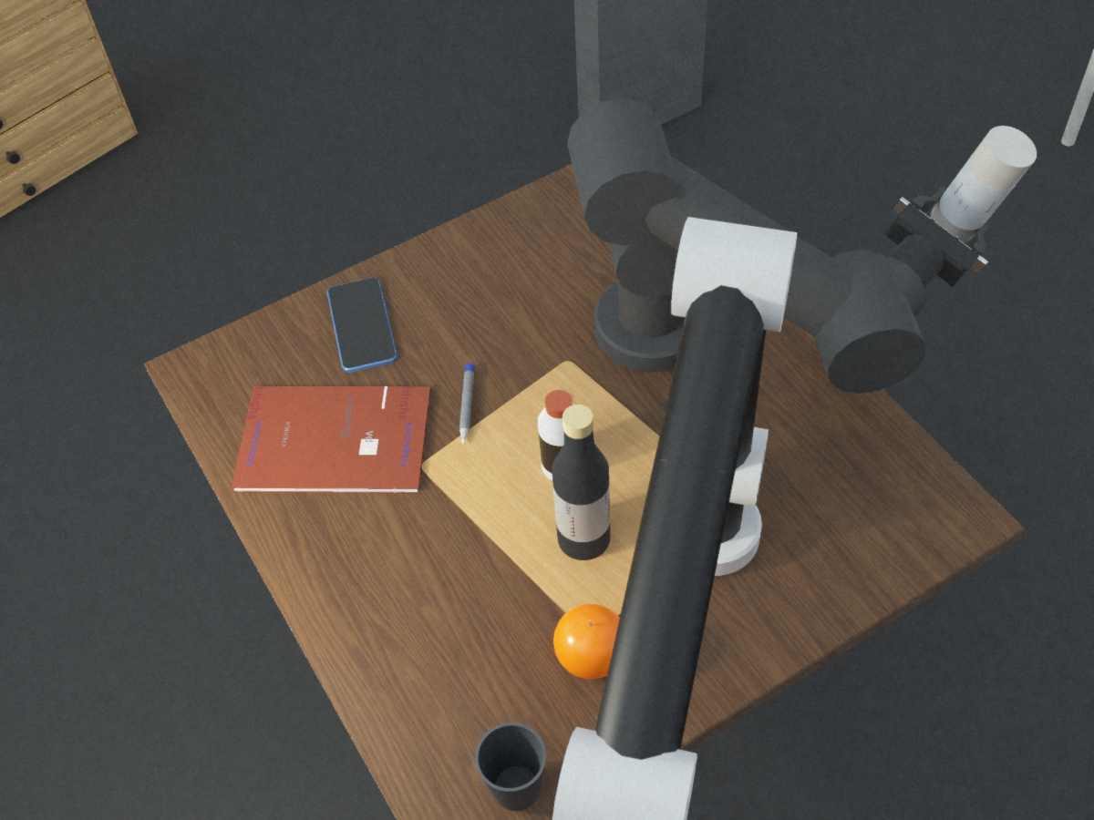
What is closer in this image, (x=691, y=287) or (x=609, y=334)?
(x=691, y=287)

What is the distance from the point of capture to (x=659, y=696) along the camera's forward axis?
90.1cm

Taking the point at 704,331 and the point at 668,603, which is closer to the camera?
the point at 668,603

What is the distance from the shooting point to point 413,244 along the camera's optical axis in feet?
5.715

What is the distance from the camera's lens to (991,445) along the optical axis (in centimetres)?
234.5

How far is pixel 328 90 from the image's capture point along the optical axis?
3040mm

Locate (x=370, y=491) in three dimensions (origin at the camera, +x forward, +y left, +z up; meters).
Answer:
(1.503, 0.207, -0.096)

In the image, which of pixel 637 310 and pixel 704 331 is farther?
pixel 637 310

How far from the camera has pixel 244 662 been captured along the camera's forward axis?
7.077 feet

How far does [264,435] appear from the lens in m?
1.549

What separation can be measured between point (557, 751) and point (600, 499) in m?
0.260

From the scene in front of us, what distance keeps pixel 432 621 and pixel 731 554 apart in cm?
33.4

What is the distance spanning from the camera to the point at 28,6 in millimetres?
2592

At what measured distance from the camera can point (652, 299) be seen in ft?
4.989

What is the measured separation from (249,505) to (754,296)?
0.744 metres

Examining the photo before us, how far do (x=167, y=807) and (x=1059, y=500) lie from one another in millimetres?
1595

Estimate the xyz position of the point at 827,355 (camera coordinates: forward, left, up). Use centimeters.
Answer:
(138.3, -30.3, 5.9)
